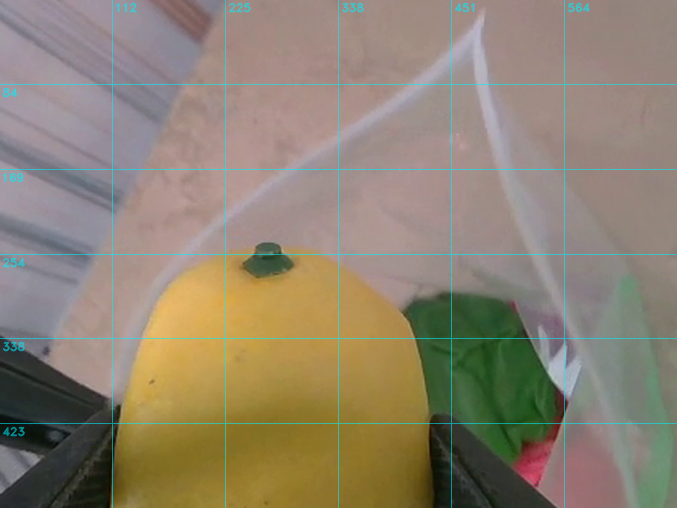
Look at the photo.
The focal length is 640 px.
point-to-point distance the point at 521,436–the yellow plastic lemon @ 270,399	0.303 m.
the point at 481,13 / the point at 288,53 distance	0.183 m.
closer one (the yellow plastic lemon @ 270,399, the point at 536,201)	The yellow plastic lemon @ 270,399.
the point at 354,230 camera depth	0.495 m.
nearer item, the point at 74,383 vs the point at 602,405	The point at 74,383.
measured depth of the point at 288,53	0.583 m.
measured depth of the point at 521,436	0.353 m.
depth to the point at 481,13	0.484 m.
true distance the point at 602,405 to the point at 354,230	0.210 m.
